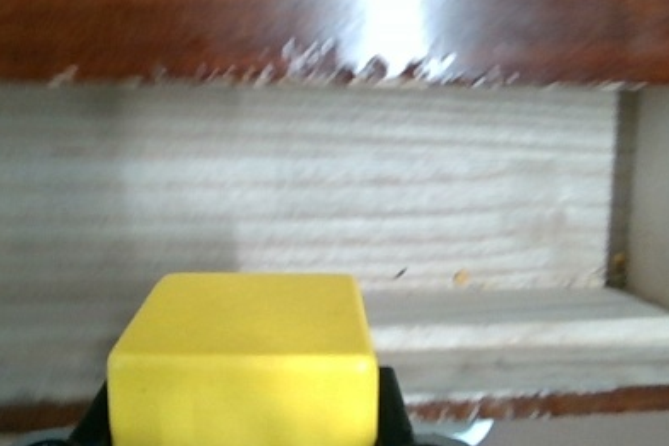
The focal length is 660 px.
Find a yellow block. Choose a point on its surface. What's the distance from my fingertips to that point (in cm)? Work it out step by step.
Where the fingertips would meet: at (258, 402), depth ~ 16.4 cm
Yellow block: at (242, 373), depth ~ 12.0 cm
Forward = object depth - fingertip depth = 12.0 - 16.4 = -4.4 cm
Right of the fingertips ~ 0.0 cm
Down from the fingertips ~ -2.1 cm
Distance = sqrt(forward**2 + right**2 + down**2) = sqrt((-4.4)**2 + 0.0**2 + (-2.1)**2) = 4.9 cm
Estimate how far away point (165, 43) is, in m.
0.160
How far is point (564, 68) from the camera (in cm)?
17.5
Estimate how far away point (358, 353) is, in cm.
12.4
